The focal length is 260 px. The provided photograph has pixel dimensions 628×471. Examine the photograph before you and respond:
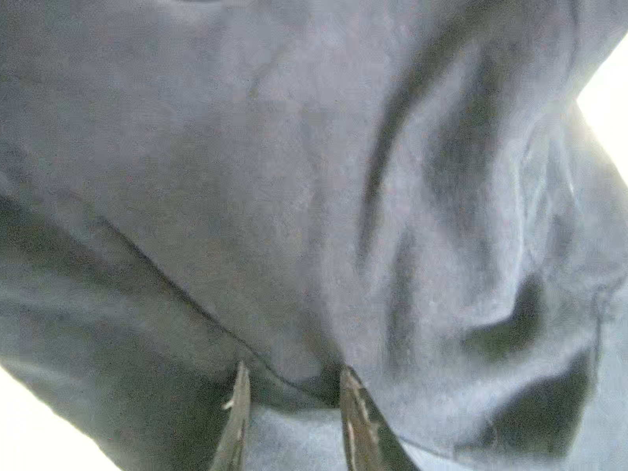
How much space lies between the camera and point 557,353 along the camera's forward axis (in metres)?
0.119

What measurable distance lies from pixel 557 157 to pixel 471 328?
8.0 cm

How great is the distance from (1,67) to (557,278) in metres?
0.218

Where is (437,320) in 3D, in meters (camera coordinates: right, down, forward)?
(0.048, 0.031, 0.108)

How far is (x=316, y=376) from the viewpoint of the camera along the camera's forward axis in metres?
0.100

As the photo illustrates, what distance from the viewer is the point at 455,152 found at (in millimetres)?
104

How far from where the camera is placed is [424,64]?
0.103 meters

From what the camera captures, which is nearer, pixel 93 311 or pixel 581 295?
pixel 93 311

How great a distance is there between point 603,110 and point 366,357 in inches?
5.92

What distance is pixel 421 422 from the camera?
4.41 inches

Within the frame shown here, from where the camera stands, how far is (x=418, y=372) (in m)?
0.108

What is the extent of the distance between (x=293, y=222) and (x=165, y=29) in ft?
0.250

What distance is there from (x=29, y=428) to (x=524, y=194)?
0.643 feet

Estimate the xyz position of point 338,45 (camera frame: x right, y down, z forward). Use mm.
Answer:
(9, -67, 98)

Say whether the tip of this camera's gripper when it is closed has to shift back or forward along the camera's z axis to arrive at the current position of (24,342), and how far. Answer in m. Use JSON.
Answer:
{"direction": "back", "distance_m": 0.020}

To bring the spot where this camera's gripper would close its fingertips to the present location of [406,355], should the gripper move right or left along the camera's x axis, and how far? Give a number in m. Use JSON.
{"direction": "right", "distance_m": 0.043}

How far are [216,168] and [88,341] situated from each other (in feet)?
0.219

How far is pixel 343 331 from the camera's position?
10.1 centimetres

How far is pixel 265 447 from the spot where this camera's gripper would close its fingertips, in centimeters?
2.5

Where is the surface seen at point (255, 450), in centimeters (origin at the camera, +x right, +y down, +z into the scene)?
(-2.1, 7.2, 9.5)

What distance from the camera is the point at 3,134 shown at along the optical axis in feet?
0.242

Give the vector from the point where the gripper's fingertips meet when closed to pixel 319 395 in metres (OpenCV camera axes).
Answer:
(0.009, 0.007, 0.005)

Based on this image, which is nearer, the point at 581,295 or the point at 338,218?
the point at 338,218

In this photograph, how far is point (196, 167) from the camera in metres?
0.090

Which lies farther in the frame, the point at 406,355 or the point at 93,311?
the point at 406,355
